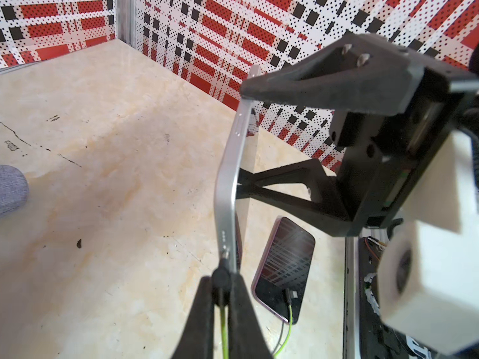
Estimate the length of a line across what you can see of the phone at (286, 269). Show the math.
Actual size ≈ 8.2 cm
Opposite edges: (259, 263), (308, 275)
Size in pixels = √((308 - 259)² + (275 - 263)²) = 50 px
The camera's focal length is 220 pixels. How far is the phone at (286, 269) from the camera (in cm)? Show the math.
Distance from the camera = focal length · actual size / size in pixels = 220 · 8.2 / 50 = 36.1 cm
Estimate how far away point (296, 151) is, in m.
0.545
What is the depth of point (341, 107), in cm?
10.9
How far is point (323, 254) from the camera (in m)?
0.386
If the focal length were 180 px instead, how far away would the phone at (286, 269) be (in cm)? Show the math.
Distance from the camera = focal length · actual size / size in pixels = 180 · 8.2 / 50 = 29.5 cm
